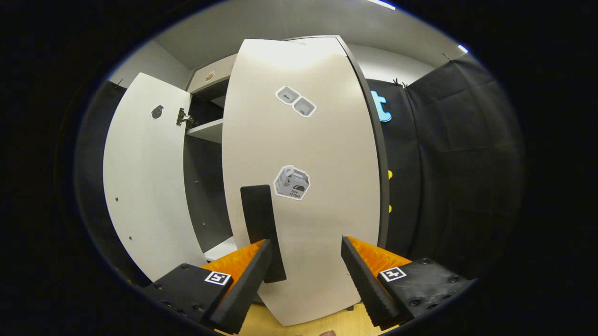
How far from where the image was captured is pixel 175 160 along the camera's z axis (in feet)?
0.965

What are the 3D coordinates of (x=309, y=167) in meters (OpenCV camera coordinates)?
(0.017, -0.001, 0.248)

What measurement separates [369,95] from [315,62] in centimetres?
14.8

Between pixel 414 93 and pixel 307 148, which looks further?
pixel 414 93

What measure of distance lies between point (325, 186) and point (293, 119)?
141 millimetres

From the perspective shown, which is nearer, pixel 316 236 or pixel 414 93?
pixel 316 236

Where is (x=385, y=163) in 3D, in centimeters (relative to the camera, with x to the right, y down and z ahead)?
(15.7, -1.0, 24.7)

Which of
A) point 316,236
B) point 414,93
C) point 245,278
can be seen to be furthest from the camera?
point 414,93

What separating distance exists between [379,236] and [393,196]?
28.02 inches

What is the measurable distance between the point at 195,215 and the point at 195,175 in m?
0.132

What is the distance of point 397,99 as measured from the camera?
2.770ft

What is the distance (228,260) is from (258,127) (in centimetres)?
22.8

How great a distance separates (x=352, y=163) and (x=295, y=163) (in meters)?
0.098

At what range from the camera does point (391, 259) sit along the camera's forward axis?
7.8cm

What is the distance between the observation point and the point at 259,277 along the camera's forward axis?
0.305 feet

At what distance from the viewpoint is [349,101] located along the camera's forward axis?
10.04 inches

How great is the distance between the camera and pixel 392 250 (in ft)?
2.553

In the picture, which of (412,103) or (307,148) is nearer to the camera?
(307,148)

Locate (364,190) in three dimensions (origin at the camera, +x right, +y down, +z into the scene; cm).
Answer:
(11.5, 4.4, 24.7)

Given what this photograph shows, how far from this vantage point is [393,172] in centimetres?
81.4

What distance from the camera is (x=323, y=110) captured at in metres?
0.253

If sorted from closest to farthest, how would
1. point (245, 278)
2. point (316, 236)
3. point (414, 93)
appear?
point (245, 278) → point (316, 236) → point (414, 93)

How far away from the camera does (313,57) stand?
262 millimetres
